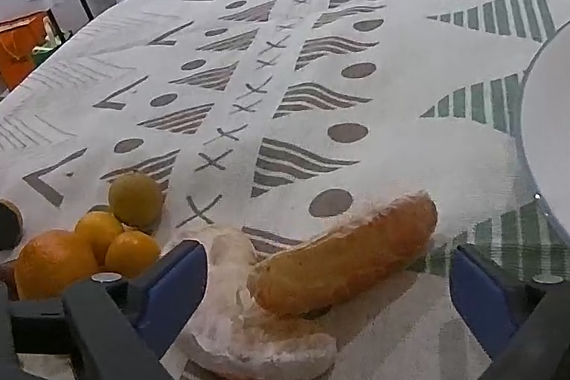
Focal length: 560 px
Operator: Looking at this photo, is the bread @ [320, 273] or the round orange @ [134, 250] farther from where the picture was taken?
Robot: The round orange.
